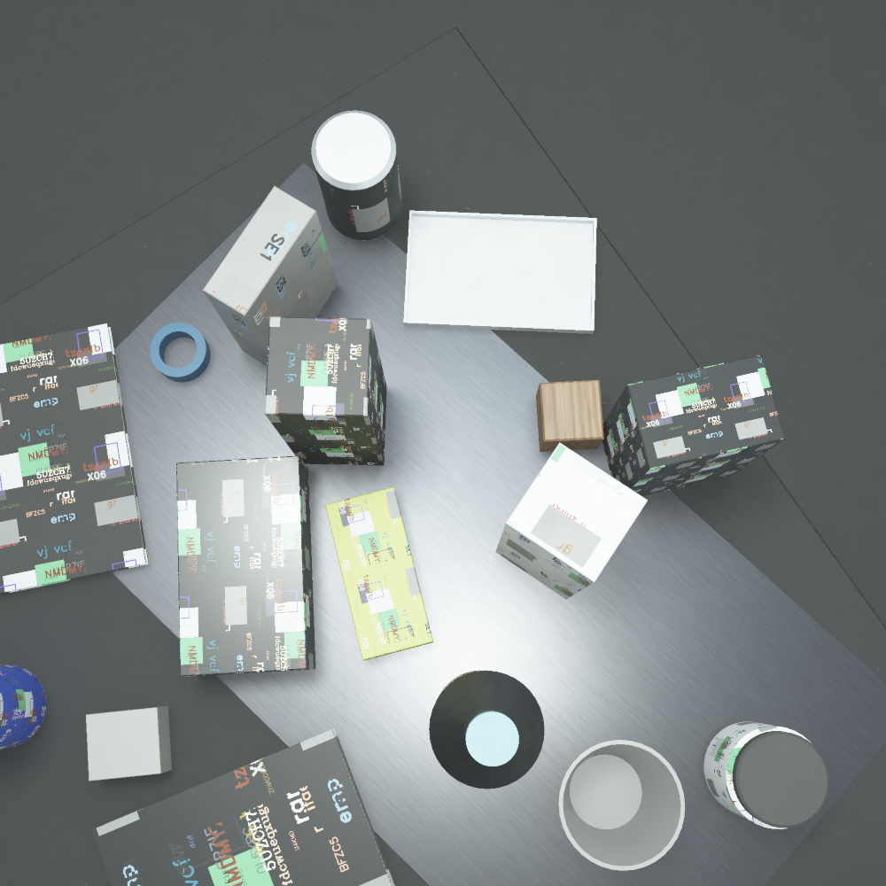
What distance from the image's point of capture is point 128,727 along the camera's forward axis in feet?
3.11

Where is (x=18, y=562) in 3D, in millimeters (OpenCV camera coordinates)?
(-348, 98, 998)

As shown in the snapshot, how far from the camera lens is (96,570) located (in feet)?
3.27

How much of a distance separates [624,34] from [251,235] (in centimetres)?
106.6

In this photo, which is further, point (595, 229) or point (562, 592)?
point (595, 229)

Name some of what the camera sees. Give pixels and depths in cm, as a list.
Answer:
- box (244, 566): 94.4 cm
- tray (501, 272): 104.9 cm

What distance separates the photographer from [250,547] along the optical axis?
0.95m

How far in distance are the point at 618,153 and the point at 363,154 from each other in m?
0.87

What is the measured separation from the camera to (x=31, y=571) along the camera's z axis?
39.23 inches

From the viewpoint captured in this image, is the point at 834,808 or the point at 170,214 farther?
the point at 170,214

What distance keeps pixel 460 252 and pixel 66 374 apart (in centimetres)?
34.9

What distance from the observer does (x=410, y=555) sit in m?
0.98

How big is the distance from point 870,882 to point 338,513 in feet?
1.68

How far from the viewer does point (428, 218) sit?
105.8 centimetres

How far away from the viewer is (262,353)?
0.98 m

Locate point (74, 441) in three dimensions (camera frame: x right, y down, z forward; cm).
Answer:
(-30.7, -0.1, 101.6)

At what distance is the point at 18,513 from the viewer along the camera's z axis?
3.298ft

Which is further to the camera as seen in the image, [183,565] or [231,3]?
[231,3]
